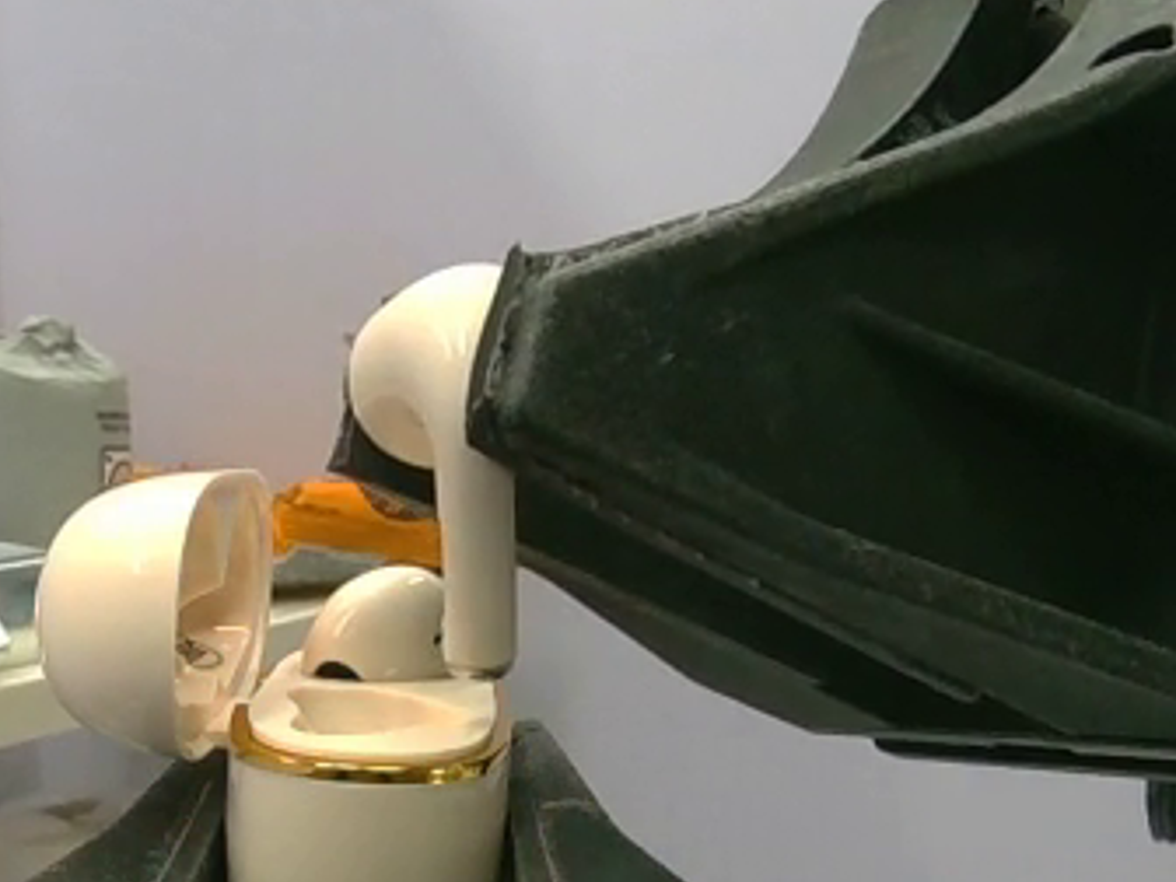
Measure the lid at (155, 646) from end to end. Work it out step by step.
True size ≈ 2.5 cm
Opposite edges: (155, 477), (155, 750)
Apparent size = 750 - 477 = 273 px
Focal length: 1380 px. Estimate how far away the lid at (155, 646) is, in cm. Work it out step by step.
Depth = focal length * true size / apparent size = 1380 * 2.5 / 273 = 12.6 cm
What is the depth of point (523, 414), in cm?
9.9
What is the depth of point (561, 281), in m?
0.10
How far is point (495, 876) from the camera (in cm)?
10.4
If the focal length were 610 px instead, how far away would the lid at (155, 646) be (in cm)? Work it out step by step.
Depth = focal length * true size / apparent size = 610 * 2.5 / 273 = 5.6 cm
